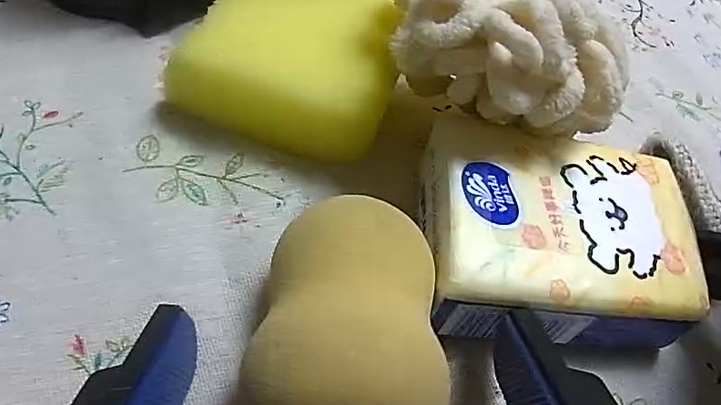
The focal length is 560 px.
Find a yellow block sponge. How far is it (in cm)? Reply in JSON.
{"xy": [284, 76], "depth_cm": 14.0}
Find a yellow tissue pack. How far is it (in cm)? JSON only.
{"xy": [566, 231], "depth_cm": 12.2}
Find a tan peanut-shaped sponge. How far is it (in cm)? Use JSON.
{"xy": [348, 331], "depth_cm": 9.1}
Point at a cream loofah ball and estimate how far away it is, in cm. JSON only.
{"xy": [512, 49], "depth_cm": 11.2}
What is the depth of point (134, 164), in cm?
14.6
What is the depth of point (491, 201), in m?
0.123
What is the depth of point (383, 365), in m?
0.087
